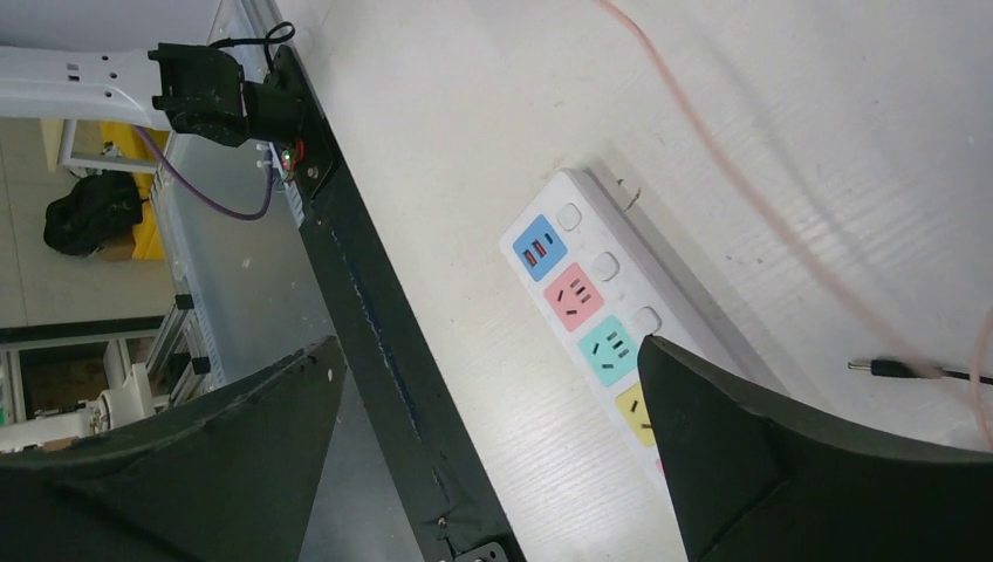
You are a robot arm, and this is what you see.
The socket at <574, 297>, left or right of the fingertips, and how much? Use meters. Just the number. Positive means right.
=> 0.050
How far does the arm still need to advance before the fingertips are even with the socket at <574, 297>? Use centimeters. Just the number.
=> 11.8
